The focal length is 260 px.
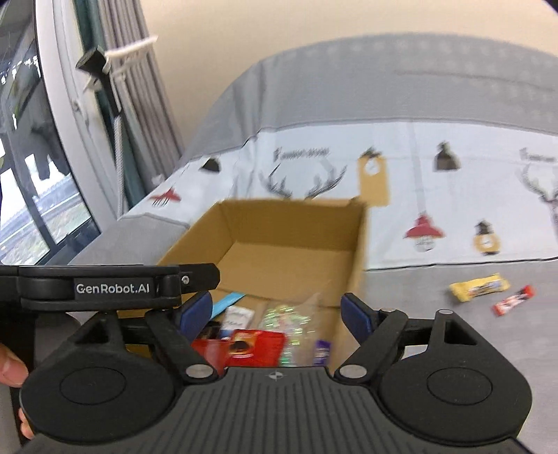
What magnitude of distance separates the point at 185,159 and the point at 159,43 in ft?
2.021

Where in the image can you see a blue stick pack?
(227, 300)

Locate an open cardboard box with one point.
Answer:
[355,244]

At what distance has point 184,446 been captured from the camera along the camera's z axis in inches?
1.31

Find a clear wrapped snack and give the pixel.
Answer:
[286,318]

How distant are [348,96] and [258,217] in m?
0.350

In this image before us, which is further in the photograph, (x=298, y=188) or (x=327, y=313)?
(x=298, y=188)

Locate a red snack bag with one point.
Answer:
(255, 347)

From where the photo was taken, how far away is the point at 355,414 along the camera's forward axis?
0.139 feet

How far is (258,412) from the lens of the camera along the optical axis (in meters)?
0.044

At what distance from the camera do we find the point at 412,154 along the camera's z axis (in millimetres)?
473

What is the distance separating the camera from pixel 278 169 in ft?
1.859

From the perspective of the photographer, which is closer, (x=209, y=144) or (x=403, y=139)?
(x=403, y=139)

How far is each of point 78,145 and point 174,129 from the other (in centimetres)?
43.0

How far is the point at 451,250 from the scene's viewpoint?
0.405 m

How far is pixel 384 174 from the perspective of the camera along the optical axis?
0.489m

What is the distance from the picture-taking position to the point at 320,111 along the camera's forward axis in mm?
549

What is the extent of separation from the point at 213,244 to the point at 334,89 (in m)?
0.445

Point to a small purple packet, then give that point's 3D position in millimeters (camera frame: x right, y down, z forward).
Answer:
(320, 349), at (50, 136, 287)

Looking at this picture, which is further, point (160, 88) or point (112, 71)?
point (160, 88)

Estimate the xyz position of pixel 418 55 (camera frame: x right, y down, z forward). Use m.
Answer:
(0.340, -0.435, 0.455)

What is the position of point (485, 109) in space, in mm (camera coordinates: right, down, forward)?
(480, -292, 410)

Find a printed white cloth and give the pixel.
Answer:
(418,174)
